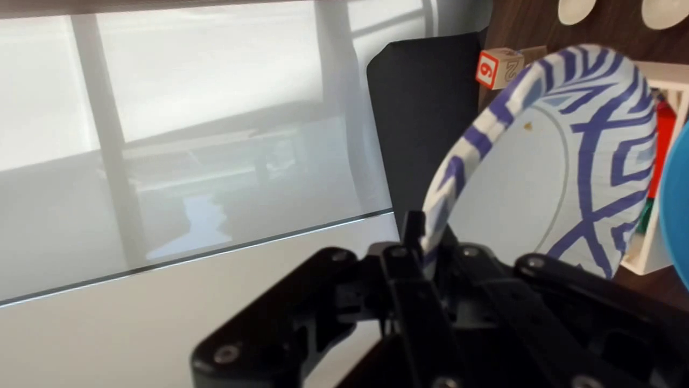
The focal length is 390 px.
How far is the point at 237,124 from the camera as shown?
129.9 centimetres

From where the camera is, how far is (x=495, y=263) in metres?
0.124

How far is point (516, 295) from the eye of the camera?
98 millimetres

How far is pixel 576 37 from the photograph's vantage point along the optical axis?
35.6 centimetres

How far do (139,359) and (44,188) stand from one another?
2.083 feet

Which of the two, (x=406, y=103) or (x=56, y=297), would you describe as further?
(x=406, y=103)

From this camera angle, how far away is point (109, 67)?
1.095 m

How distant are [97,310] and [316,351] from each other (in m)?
1.421

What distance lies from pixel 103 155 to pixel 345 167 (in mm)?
806

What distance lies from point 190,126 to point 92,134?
10.27 inches

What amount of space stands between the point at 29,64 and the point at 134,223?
0.501 metres

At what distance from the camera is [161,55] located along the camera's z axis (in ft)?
3.759

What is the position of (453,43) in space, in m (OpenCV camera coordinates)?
(0.396, -0.571, 1.480)

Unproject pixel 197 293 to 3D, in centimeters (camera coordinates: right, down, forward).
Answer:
(-52.2, 34.2, 137.7)

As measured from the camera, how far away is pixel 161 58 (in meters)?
1.147

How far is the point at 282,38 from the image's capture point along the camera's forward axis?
1284 mm

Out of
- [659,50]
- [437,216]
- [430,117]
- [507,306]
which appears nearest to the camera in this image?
[507,306]

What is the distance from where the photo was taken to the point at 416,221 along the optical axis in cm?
15.0

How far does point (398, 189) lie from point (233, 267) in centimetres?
70.2

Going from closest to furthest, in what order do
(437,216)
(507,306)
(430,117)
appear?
(507,306) < (437,216) < (430,117)

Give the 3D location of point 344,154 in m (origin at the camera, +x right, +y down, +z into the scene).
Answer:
(-0.011, -0.158, 1.525)

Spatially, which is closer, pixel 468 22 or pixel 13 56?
pixel 13 56

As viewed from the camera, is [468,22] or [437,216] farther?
[468,22]
